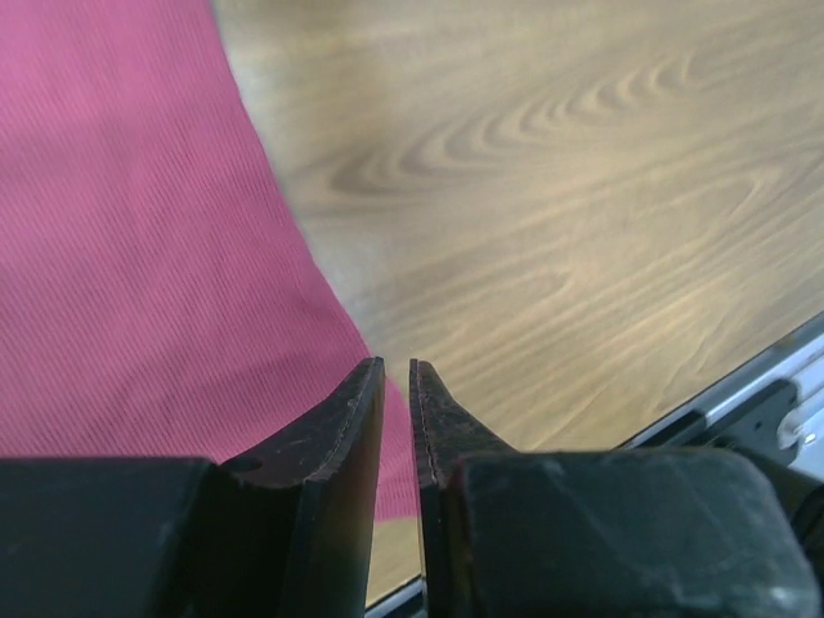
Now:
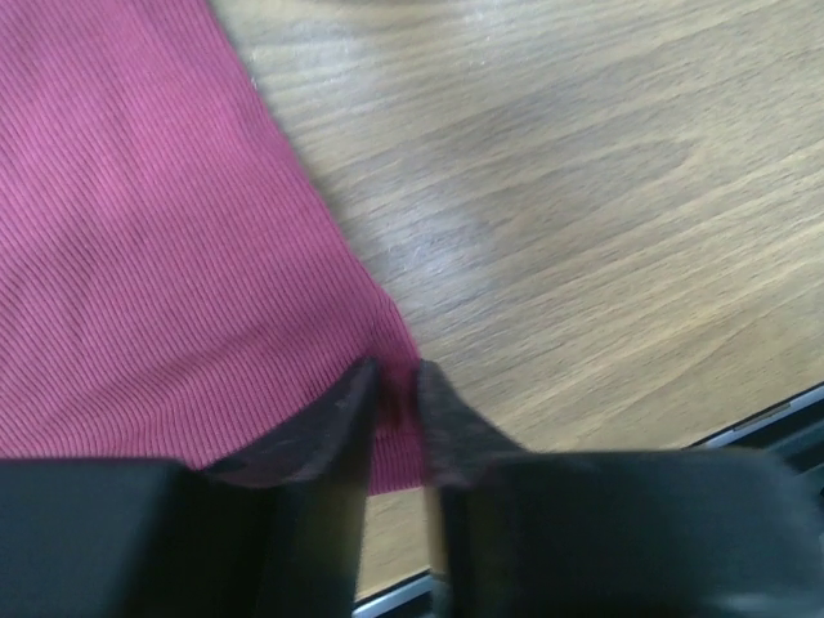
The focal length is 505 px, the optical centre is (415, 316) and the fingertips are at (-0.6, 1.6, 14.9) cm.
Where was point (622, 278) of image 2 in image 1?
[528, 361]
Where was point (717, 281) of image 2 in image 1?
[586, 360]
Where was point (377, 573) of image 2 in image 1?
[383, 580]
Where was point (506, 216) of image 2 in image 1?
[458, 324]
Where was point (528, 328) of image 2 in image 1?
[471, 398]
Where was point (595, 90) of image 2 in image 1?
[511, 244]
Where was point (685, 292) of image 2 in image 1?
[567, 369]
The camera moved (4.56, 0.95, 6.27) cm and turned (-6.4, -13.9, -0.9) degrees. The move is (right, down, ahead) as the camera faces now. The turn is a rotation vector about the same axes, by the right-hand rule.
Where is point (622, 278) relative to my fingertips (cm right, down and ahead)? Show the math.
Match in image 1: (528, 361)
Lens distortion: small
Corrected for the turn = (528, 361) rotated by (6.4, 13.9, 0.9) degrees = (666, 309)
Disparity in x = 666 − 622 = 44 px
Pixels from centre = 666 − 415 = 251 px
Depth = (focal length × move right − pixels from centre × move ahead) / disparity = (505 × 4.56 − 251 × 6.27) / 44 = (2302.8 − 1573.77) / 44 = 729.03 / 44 = 16.6 cm
Right of the camera = (x − centre x) × depth / focal length = (622 − 415) × 16.6 / 505 = 6.8 cm
Down from the camera = (y − centre y) × depth / focal length = (278 − 316) × 16.6 / 505 = -1.2 cm
Offset = (right, down, depth) − fingertips = (6.8, -1.2, 16.6) − (-0.6, 1.6, 14.9) = (7.4, -2.8, 1.7) cm
Between the fingers? no
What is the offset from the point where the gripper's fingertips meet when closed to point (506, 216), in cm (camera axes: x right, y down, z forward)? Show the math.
Match in image 1: (458, 324)
Lens distortion: small
Corrected for the turn = (458, 324) rotated by (6.4, 13.9, 0.9) degrees = (588, 268)
Disparity in x = 588 − 506 = 82 px
Pixels from centre = 588 − 415 = 173 px
Depth = (focal length × move right − pixels from centre × move ahead) / disparity = (505 × 4.56 − 173 × 6.27) / 82 = (2302.8 − 1084.71) / 82 = 1218.09 / 82 = 14.9 cm
Right of the camera = (x − centre x) × depth / focal length = (506 − 415) × 14.9 / 505 = 2.7 cm
Down from the camera = (y − centre y) × depth / focal length = (216 − 316) × 14.9 / 505 = -3.0 cm
Offset = (right, down, depth) − fingertips = (2.7, -3.0, 14.9) − (-0.6, 1.6, 14.9) = (3.3, -4.6, 0.0) cm
Between the fingers? no
